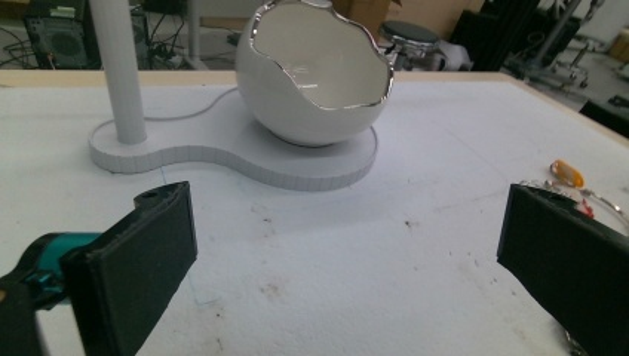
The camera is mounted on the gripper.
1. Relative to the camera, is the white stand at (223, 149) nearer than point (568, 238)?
no
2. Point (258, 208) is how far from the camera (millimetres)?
about 243 millimetres
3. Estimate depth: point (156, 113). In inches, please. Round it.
about 11 inches
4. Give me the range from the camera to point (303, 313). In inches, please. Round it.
about 7 inches
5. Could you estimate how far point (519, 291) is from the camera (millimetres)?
about 235 millimetres
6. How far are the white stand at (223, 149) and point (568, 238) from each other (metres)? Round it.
about 0.24 metres
